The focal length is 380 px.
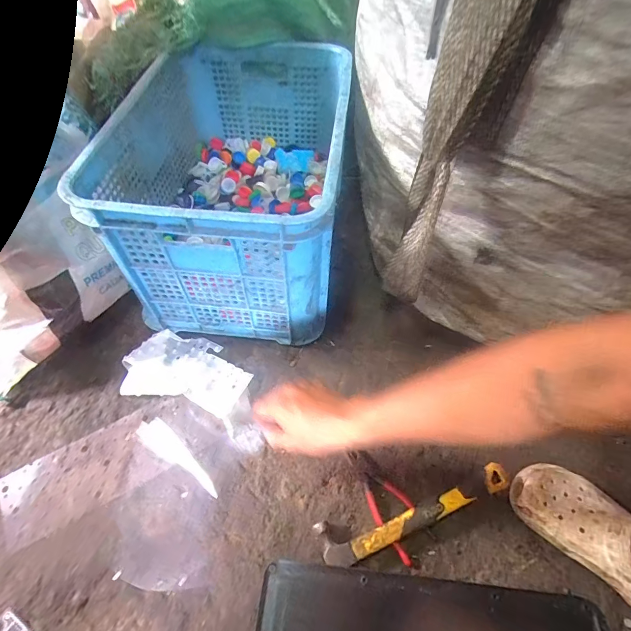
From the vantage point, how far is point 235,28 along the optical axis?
2.203 ft

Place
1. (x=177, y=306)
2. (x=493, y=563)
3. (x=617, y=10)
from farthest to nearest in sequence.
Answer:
(x=177, y=306) > (x=493, y=563) > (x=617, y=10)

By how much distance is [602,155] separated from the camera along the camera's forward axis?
0.364 m

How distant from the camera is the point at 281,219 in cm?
45.3

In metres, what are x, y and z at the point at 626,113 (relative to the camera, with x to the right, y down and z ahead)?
(0.273, -0.177, 0.332)

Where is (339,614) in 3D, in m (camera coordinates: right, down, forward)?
(0.030, 0.370, 0.469)

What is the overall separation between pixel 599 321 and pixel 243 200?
669mm

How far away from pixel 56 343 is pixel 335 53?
70.2 centimetres

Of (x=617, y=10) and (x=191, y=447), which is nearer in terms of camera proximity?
(x=617, y=10)

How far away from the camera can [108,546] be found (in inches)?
20.08

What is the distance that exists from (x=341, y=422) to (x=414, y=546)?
0.253 m

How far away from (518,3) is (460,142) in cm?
13.4

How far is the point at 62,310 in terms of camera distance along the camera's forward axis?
23.57 inches

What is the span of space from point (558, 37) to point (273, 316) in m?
0.493

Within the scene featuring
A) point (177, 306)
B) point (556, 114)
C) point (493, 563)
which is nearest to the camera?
point (556, 114)

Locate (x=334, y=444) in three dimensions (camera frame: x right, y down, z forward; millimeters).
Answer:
(21, 146, 429)

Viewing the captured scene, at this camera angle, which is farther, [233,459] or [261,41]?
[261,41]

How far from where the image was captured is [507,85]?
14.70 inches

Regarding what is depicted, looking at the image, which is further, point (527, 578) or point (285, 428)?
point (527, 578)

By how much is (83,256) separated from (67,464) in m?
0.318

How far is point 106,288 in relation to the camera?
0.651 meters

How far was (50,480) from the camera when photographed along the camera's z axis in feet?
1.807

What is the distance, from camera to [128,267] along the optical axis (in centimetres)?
56.1
